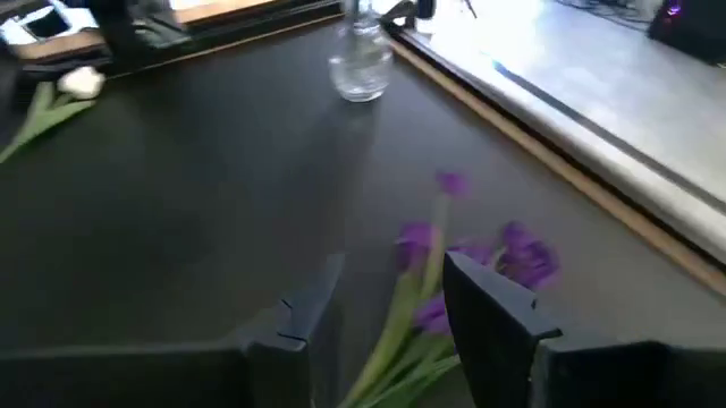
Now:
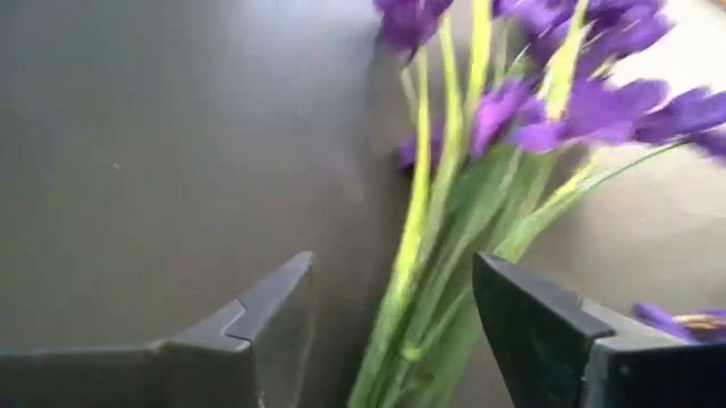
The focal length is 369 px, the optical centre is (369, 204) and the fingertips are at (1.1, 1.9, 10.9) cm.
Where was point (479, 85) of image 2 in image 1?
[429, 293]
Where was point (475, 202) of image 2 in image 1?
[410, 347]
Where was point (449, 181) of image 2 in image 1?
[400, 335]
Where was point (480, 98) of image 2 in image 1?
[425, 299]
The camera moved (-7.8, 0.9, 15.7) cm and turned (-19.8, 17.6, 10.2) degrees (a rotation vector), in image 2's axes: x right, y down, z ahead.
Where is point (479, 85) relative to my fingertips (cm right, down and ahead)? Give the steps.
Same point in image 1: (429, 293)
Lens distortion: small
Without the rotation = (429, 293) rotated by (19.8, -17.6, -10.2) degrees = (317, 162)
Shift in x = 317 - 479 = -162 px
Pixels from centre = 317 - 369 = -52 px
Depth = (focal length * move right - pixels from centre * move ahead) / shift = (369 * (-7.8) - (-52) * 15.7) / (-162) = (-2878.2 - (-816.4)) / (-162) = -2061.8 / (-162) = 12.7 cm
Right of the camera = (x - centre x) * depth / focal length = (479 - 369) * 12.7 / 369 = 3.8 cm
Down from the camera = (y - centre y) * depth / focal length = (85 - 204) * 12.7 / 369 = -4.1 cm
Offset = (right, down, depth) - fingertips = (3.8, -4.1, 12.7) - (1.1, 1.9, 10.9) = (2.7, -6.0, 1.8) cm
Between the fingers? no
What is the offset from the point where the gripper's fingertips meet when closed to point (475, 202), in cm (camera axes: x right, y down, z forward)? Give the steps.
Same point in image 1: (410, 347)
Lens distortion: small
Without the rotation = (410, 347) rotated by (19.8, -17.6, -10.2) degrees = (308, 214)
Shift in x = 308 - 475 = -167 px
Pixels from centre = 308 - 369 = -61 px
Depth = (focal length * move right - pixels from centre * move ahead) / shift = (369 * (-7.8) - (-61) * 15.7) / (-167) = (-2878.2 - (-957.7)) / (-167) = -1920.5 / (-167) = 11.5 cm
Right of the camera = (x - centre x) * depth / focal length = (475 - 369) * 11.5 / 369 = 3.3 cm
Down from the camera = (y - centre y) * depth / focal length = (202 - 204) * 11.5 / 369 = -0.1 cm
Offset = (right, down, depth) - fingertips = (3.3, -0.1, 11.5) - (1.1, 1.9, 10.9) = (2.2, -2.0, 0.6) cm
Between the fingers? maybe
